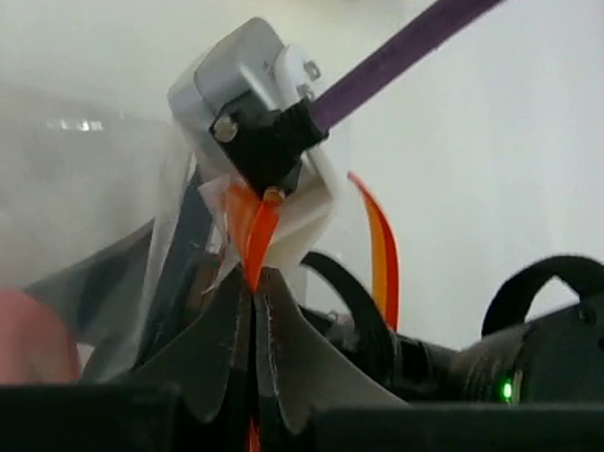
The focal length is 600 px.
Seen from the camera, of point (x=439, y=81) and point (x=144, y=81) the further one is point (x=439, y=81).
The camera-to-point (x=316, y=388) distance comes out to 7.8 centimetres.
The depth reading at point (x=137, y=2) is 32.3 centimetres.
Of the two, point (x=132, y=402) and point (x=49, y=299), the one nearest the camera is point (x=132, y=402).
